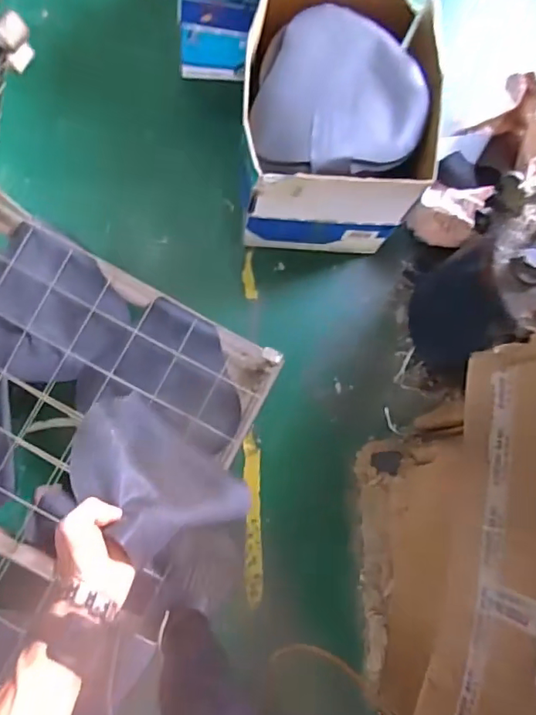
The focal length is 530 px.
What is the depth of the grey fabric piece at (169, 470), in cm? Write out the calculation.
Edge pixels: (96, 402), (238, 521)
Real size: about 21.6 cm
Size in pixels = sqrt((238 - 96)^2 + (521 - 402)^2) = 185 px
Distance from the camera = focal length * real size / size in pixels = 530 * 21.6 / 185 = 61.9 cm
